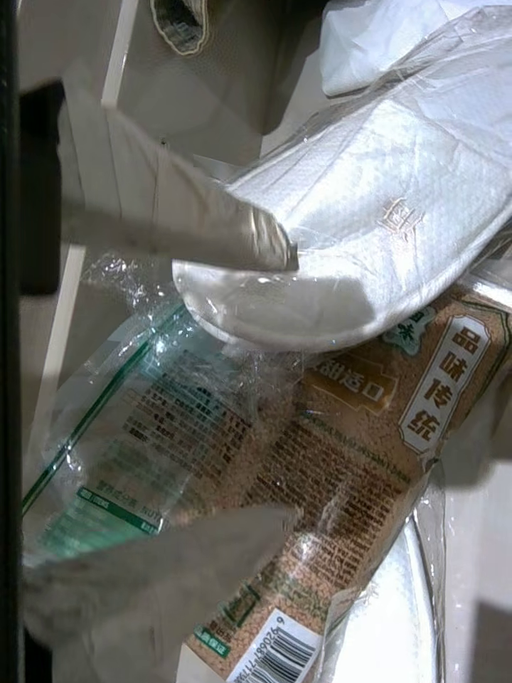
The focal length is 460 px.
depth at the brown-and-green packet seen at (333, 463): 23 centimetres
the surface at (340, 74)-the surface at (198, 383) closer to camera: the surface at (198, 383)
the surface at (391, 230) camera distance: 21 centimetres
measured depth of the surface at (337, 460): 23 centimetres
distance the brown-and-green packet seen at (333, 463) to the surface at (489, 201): 14 centimetres
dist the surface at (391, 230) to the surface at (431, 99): 8 centimetres
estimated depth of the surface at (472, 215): 21 centimetres
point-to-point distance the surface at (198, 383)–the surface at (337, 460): 9 centimetres
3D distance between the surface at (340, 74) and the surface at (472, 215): 22 centimetres
